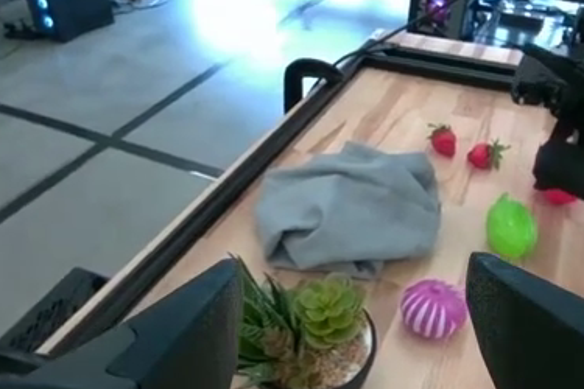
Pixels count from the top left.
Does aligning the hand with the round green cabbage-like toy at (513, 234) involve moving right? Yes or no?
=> yes
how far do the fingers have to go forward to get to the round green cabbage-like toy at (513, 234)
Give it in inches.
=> 14.2
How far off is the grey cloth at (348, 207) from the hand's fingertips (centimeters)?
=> 40.0
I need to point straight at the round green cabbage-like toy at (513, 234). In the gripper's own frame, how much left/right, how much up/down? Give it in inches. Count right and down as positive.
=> [7.7, 6.2]
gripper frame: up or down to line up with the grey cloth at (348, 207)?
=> down
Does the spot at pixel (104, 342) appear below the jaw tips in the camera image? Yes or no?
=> yes
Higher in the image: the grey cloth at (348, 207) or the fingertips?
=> the grey cloth at (348, 207)
